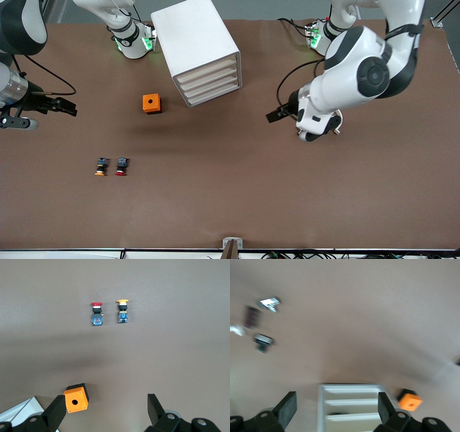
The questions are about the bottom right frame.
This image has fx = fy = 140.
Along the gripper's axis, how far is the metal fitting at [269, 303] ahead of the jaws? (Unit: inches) 10.4 inches
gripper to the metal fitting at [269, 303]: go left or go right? left
